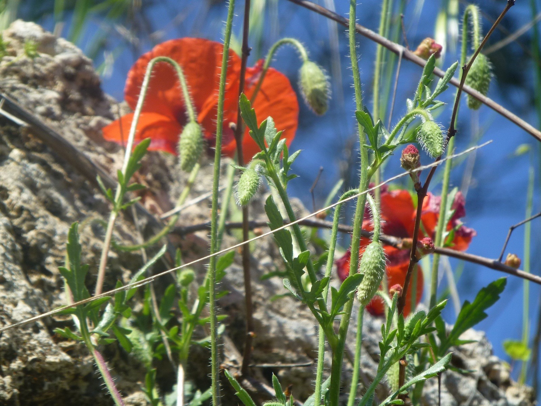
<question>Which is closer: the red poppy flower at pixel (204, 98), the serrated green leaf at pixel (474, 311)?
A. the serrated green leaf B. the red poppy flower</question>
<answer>A. the serrated green leaf</answer>
